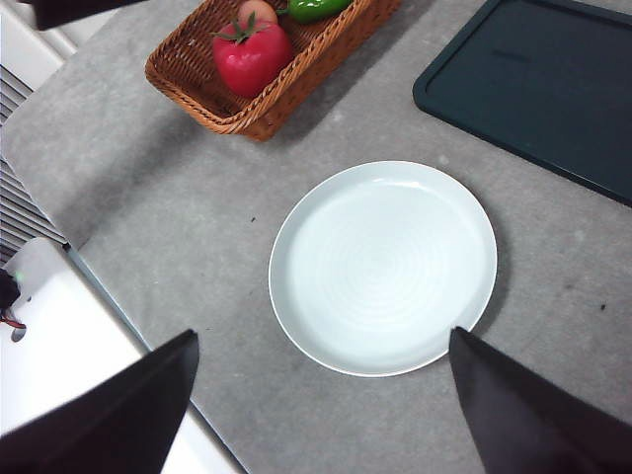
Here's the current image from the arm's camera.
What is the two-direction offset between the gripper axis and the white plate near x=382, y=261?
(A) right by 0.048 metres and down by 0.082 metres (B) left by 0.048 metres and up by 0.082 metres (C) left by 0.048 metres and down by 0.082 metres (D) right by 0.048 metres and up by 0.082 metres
A
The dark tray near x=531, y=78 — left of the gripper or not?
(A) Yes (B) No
B
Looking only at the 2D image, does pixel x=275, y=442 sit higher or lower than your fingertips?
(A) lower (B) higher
A
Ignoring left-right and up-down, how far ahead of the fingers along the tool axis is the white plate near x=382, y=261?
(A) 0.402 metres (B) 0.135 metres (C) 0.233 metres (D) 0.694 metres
C
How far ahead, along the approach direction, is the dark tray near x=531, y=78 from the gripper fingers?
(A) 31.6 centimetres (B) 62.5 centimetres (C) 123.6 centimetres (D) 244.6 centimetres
A
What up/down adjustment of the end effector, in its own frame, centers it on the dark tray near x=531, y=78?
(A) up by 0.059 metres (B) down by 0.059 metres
A
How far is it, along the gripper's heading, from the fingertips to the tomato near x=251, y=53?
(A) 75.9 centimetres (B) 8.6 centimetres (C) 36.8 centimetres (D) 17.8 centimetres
C
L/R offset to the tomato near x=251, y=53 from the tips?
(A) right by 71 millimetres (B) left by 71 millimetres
B
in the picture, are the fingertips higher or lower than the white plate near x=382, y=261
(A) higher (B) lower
B
